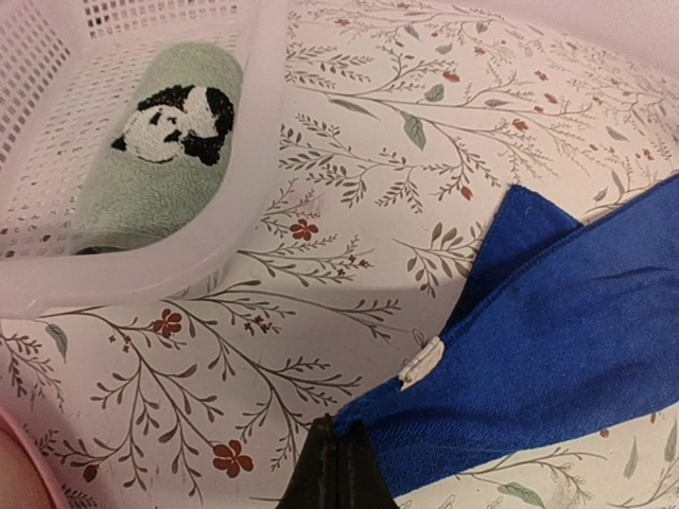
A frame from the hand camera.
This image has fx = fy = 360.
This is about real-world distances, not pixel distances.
From pixel (74, 385) to pixel (292, 23) it is 354 millimetres.
Going straight from pixel (346, 273) to pixel (490, 284) covers 81 millimetres.
The camera sees pixel (490, 284) at a depth of 189 millimetres.
Looking at pixel (421, 140) and pixel (292, 23), the camera sits closer to pixel (421, 140).
When pixel (171, 277) and pixel (32, 255) are compared by camera distance, the farther is pixel (32, 255).
In camera coordinates, pixel (74, 385) has a depth of 151 millimetres.
From the lens, pixel (346, 273) is about 192 millimetres away.
